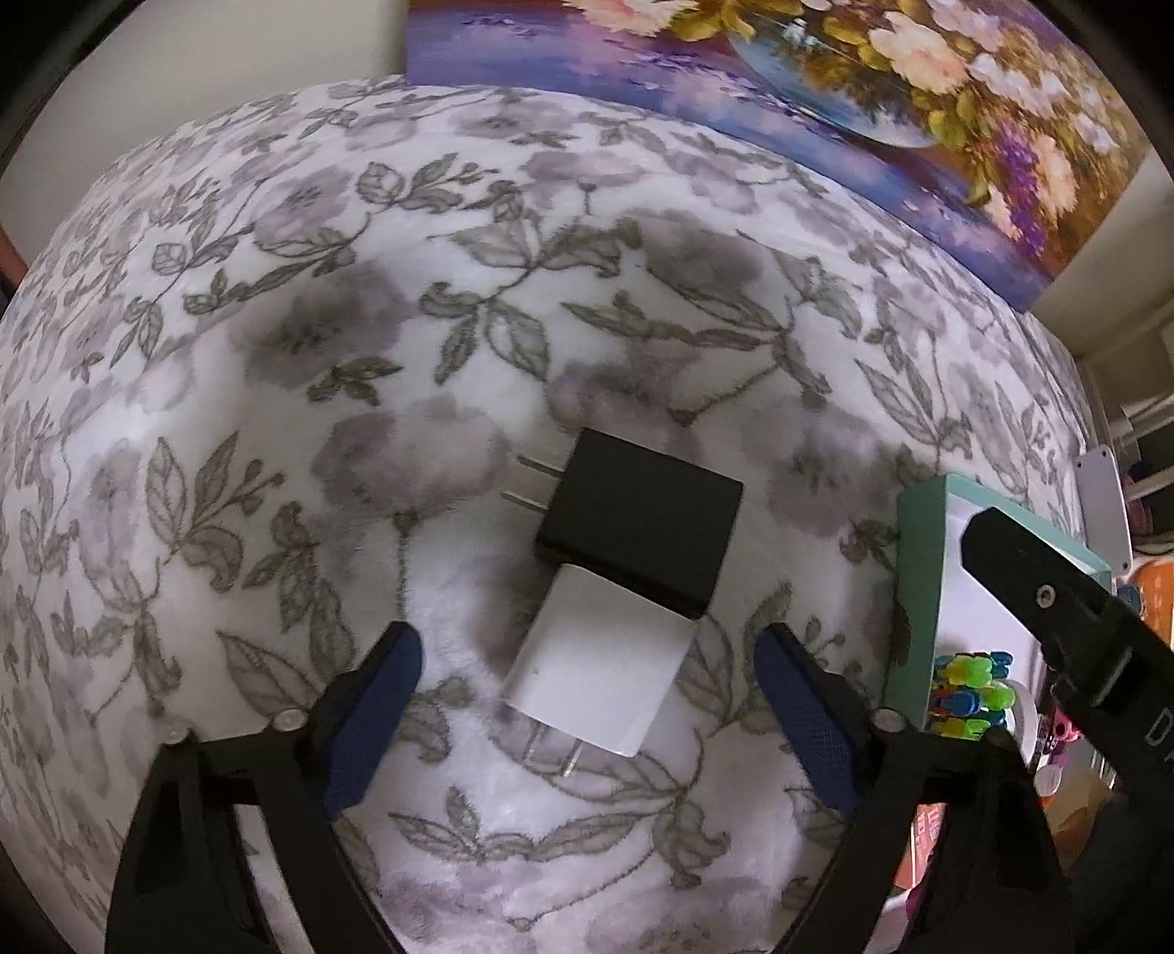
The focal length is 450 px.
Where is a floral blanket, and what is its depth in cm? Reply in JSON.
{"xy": [283, 359], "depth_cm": 14.4}
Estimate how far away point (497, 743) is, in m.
0.124
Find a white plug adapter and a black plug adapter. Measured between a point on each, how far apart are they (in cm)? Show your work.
White plug adapter: at (596, 664), depth ≈ 11.1 cm
Black plug adapter: at (633, 514), depth ≈ 12.1 cm
Offset in the image plane ≈ 4.0 cm
Depth offset = 12.1 - 11.1 = 1.0 cm
Straight-line distance = √(offset in the image plane² + depth offset²) = √(4.0² + 1.0²) = 4.1 cm
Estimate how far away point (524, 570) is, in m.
0.139
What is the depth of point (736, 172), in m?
0.212
